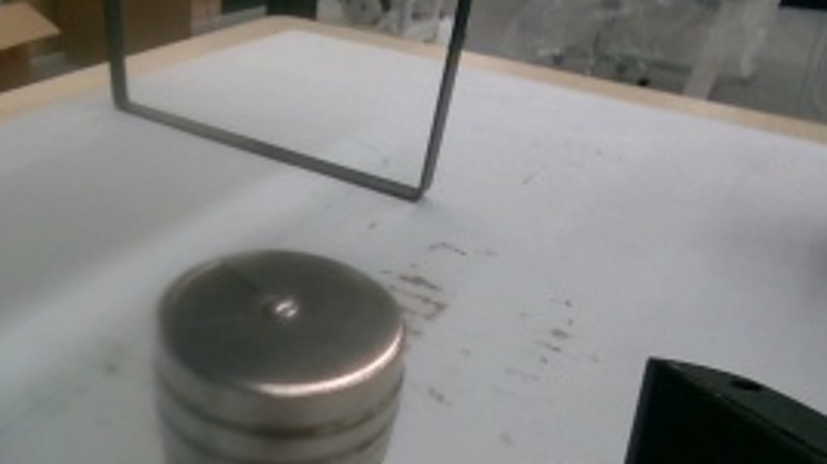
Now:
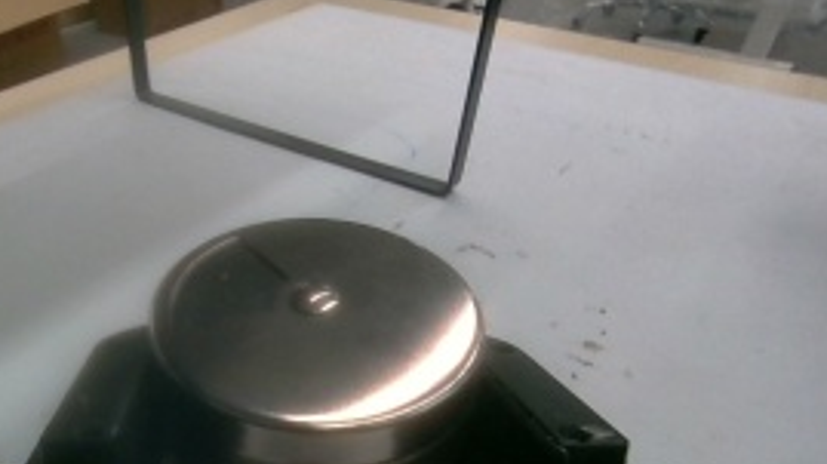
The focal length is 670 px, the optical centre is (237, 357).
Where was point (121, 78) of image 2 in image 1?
[99, 89]
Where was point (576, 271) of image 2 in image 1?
[542, 269]
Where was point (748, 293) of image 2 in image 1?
[701, 290]
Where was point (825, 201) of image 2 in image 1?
[765, 213]
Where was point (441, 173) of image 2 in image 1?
[412, 180]
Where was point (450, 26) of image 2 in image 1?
[416, 54]
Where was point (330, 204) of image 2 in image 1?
[307, 205]
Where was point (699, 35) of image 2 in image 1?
[642, 83]
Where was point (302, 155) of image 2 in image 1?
[278, 161]
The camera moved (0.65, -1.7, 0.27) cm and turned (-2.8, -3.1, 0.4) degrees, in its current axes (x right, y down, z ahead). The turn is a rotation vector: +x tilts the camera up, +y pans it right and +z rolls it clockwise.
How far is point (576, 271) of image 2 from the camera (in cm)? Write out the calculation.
Same point in image 1: (542, 269)
Lens distortion: small
With the camera's turn undone = (542, 269) rotated by (2.8, 3.1, -0.4) degrees = (589, 230)
Parallax in y = 230 - 271 = -41 px
Pixels from centre = 230 - 357 = -127 px
Depth = (focal length * move down - pixels from centre * move ahead) / parallax = (670 * (-1.7) - (-127) * 0.27) / (-41) = (-1139 - (-34.29)) / (-41) = -1104.71 / (-41) = 26.9 cm
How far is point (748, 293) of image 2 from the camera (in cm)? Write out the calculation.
Same point in image 1: (701, 290)
Lens distortion: small
With the camera's turn undone = (701, 290) rotated by (2.8, 3.1, -0.4) degrees = (759, 250)
Parallax in y = 250 - 293 = -43 px
Pixels from centre = 250 - 357 = -107 px
Depth = (focal length * move down - pixels from centre * move ahead) / parallax = (670 * (-1.7) - (-107) * 0.27) / (-43) = (-1139 - (-28.89)) / (-43) = -1110.11 / (-43) = 25.8 cm
